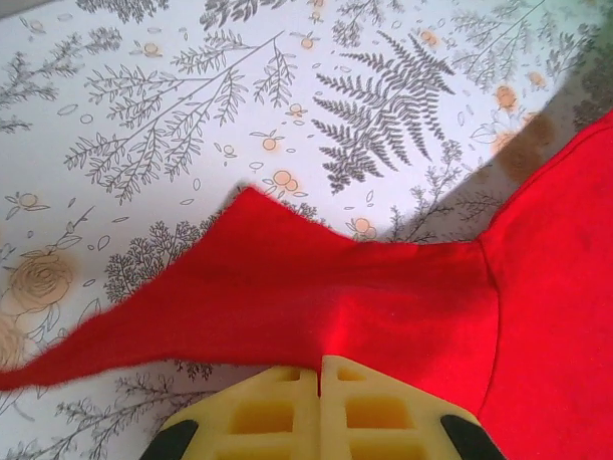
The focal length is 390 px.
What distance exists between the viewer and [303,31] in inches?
11.23

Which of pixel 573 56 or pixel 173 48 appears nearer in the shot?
pixel 173 48

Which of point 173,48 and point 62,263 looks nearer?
point 62,263

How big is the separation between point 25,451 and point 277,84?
24.4 cm

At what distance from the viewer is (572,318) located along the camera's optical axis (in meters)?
0.259

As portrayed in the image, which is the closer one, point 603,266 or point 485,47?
point 603,266

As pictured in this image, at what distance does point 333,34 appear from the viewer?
292 millimetres

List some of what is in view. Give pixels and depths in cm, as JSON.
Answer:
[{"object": "red t-shirt", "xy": [388, 301], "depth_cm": 22.0}, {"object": "fern-printed worktop", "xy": [187, 90], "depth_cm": 24.8}]

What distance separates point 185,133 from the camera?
0.786ft

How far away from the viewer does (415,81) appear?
301mm

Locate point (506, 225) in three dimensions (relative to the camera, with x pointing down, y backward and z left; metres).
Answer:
(-0.003, -0.273, -0.141)

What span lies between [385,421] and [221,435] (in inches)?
1.23

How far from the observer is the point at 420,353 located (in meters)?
0.216

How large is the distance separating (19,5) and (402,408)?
0.302m

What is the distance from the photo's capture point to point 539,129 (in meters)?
0.324

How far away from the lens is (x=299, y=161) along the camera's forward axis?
0.255 meters

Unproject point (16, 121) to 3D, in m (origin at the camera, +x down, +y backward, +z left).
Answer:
(-0.060, -0.216, 0.160)

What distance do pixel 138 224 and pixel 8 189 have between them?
67mm
